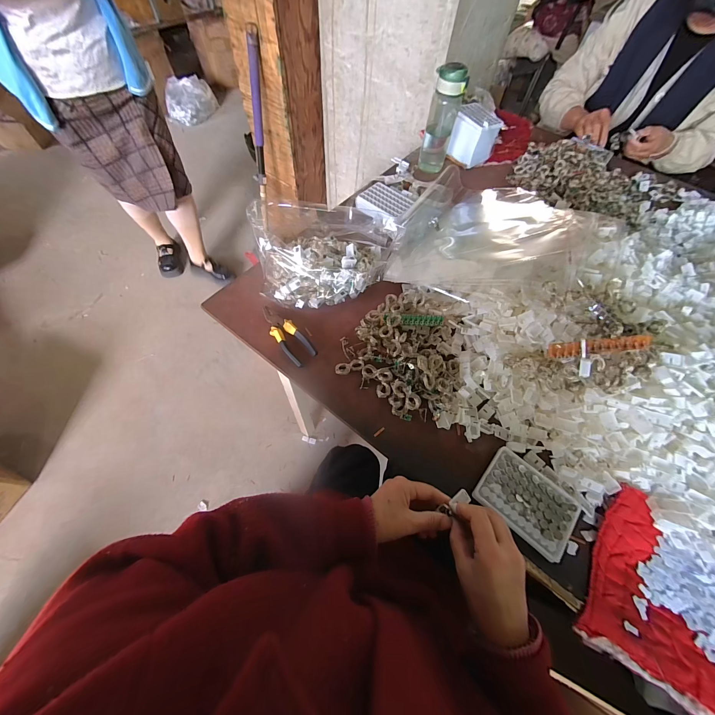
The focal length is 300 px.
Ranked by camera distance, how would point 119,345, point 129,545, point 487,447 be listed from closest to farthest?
point 129,545
point 487,447
point 119,345

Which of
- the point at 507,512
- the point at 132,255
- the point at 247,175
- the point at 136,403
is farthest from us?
the point at 247,175

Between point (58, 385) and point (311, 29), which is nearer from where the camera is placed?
point (311, 29)

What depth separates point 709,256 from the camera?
2.322 ft

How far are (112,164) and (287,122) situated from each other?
641mm

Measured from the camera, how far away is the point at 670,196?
86.6 centimetres

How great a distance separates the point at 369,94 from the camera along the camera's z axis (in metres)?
0.99

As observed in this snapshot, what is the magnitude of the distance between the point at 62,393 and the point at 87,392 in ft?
0.32

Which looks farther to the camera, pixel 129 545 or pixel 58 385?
pixel 58 385

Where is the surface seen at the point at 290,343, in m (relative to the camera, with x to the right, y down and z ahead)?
(-0.123, -0.026, 0.559)

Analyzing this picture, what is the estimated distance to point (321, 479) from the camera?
76.6 cm

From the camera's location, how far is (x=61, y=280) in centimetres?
155.8

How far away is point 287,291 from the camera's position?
578 millimetres

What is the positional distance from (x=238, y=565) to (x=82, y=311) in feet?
5.68

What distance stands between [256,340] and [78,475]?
41.81 inches

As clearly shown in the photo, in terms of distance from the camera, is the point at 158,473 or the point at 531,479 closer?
the point at 531,479

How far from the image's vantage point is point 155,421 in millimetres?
1214

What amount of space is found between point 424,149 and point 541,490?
84.2 centimetres

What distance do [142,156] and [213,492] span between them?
1.22 metres

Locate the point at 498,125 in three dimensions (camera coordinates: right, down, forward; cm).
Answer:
(39.0, -64.4, 83.7)

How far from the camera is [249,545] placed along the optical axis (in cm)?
31.0

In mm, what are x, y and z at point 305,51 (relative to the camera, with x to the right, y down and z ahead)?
(-166, -986, 971)

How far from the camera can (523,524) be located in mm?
425
